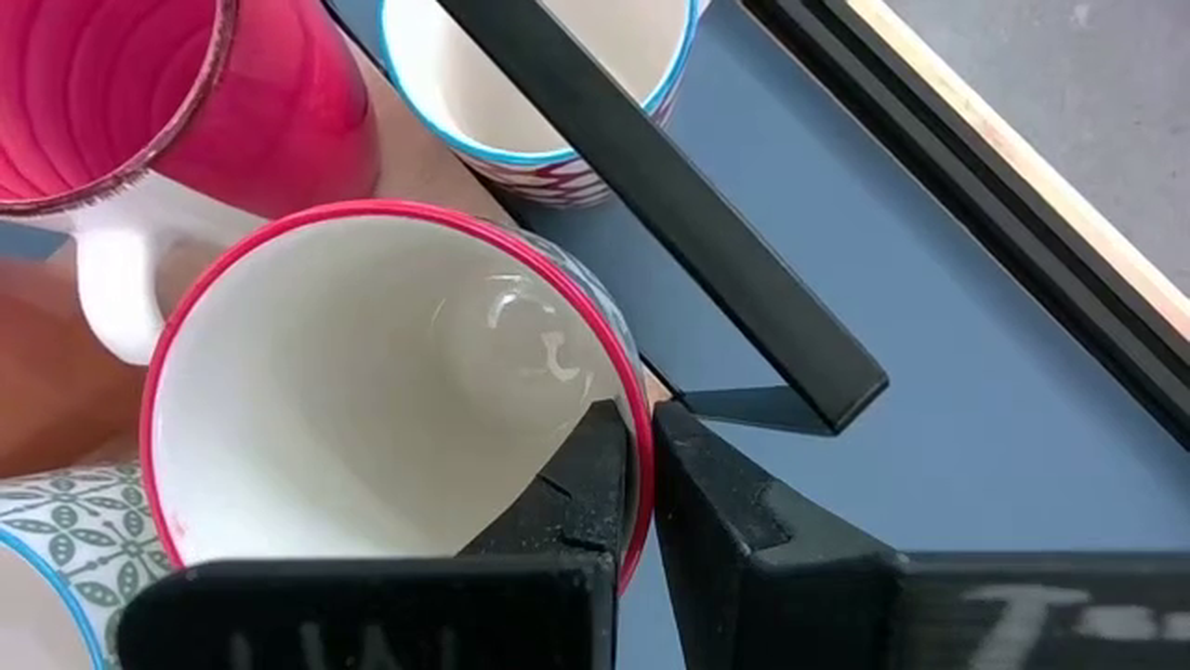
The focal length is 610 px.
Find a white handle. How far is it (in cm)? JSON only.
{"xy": [118, 248], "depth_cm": 13.5}
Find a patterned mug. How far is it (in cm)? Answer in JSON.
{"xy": [395, 347], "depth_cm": 15.3}
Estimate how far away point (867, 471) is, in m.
0.257
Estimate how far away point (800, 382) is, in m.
0.080
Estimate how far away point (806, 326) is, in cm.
8.0
